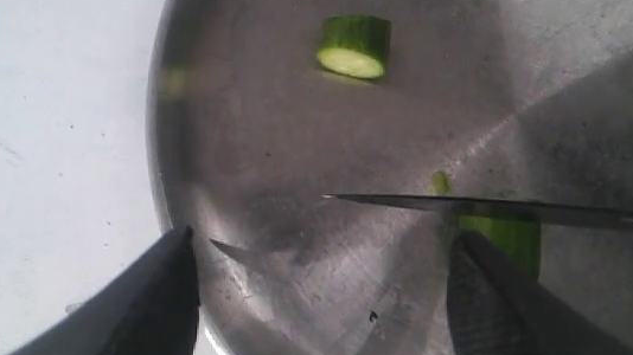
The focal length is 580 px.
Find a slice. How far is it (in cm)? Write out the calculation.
Pixel: (355, 47)
Edges: (320, 40), (388, 51)
Apparent span = sqrt((388 - 320)**2 + (51 - 40)**2) = 69 px
Physical span ~ 2.1 cm
Distance = focal length * physical span / apparent span = 580 * 2.1 / 69 = 17.7 cm
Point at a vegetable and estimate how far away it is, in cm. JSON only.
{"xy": [515, 240], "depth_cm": 17.0}
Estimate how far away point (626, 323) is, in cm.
18.7
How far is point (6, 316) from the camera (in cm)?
20.5
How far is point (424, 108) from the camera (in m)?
0.196
